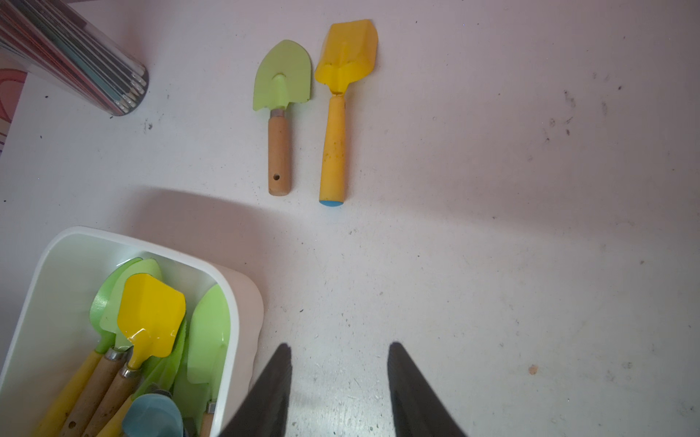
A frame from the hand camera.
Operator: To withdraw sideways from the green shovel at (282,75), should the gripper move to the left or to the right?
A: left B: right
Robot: B
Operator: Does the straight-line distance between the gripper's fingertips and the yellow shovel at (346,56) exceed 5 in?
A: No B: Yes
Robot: B
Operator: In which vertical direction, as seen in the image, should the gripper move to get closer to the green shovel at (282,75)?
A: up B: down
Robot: A
